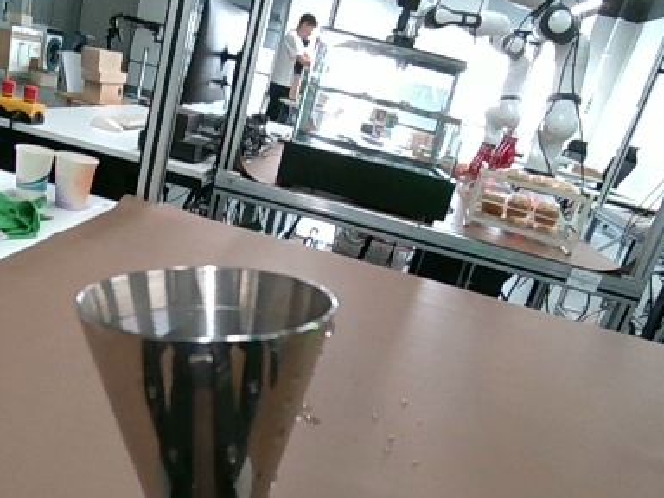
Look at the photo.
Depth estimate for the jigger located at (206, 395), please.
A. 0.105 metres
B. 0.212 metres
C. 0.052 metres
A
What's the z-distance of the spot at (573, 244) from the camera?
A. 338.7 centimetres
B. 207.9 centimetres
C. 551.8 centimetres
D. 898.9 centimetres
B
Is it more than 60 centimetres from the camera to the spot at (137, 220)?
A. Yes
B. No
A
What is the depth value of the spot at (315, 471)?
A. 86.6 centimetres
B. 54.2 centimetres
B
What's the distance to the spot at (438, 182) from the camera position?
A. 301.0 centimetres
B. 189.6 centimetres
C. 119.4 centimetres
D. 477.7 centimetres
B
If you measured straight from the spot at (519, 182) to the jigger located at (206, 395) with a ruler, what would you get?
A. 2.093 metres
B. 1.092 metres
A
